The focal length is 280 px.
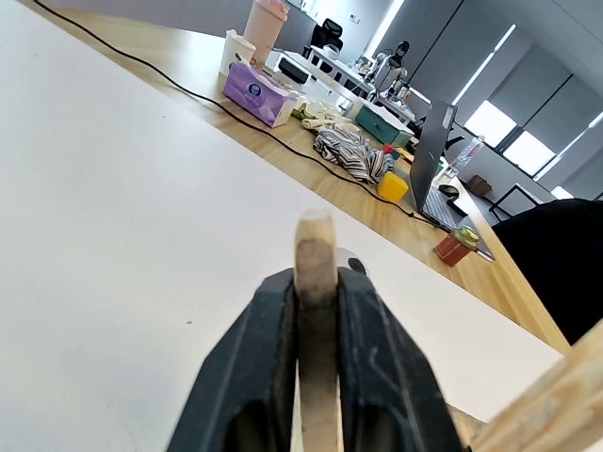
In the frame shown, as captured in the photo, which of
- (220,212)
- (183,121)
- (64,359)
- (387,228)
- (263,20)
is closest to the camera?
(64,359)

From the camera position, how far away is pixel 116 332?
0.173 meters

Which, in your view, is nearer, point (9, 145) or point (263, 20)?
point (9, 145)

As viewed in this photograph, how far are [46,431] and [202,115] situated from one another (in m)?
0.480

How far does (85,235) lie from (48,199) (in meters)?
0.043

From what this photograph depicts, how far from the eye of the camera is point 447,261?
578 mm

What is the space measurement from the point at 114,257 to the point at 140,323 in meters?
0.058

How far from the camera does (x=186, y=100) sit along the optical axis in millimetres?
494

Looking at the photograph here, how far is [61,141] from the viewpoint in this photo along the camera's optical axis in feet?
0.849

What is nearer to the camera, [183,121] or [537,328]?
[183,121]

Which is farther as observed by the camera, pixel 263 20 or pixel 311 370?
pixel 263 20

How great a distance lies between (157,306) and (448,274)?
522 mm

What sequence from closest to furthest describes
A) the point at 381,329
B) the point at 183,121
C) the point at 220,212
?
the point at 381,329
the point at 220,212
the point at 183,121

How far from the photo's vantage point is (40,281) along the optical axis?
17.2 cm

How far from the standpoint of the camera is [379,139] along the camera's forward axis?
1131 mm

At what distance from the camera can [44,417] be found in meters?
0.132

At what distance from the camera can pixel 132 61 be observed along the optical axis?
0.492 m

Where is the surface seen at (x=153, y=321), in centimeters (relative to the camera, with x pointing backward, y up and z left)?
(-18.9, -4.8, 10.4)

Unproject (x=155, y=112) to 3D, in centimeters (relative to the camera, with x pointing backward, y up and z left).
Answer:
(-38.0, 18.2, 20.6)

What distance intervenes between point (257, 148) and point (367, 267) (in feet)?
0.979

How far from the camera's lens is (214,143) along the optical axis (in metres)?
0.405

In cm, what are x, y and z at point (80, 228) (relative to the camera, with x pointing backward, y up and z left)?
(-20.9, 1.5, 16.9)

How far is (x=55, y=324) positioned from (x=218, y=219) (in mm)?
161
